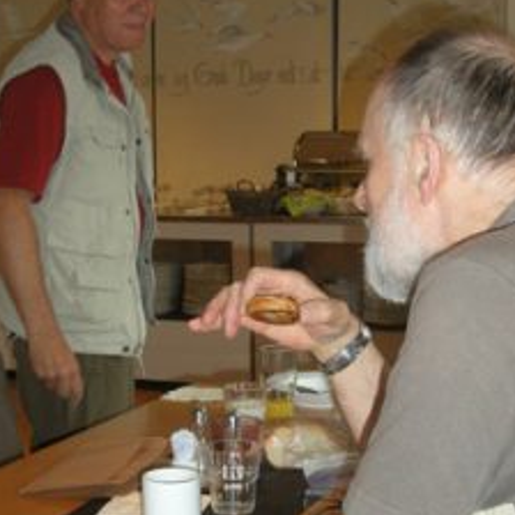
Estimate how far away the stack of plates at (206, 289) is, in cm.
577.3
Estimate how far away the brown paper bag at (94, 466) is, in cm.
172.8
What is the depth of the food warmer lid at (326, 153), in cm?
596.9
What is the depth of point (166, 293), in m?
5.879
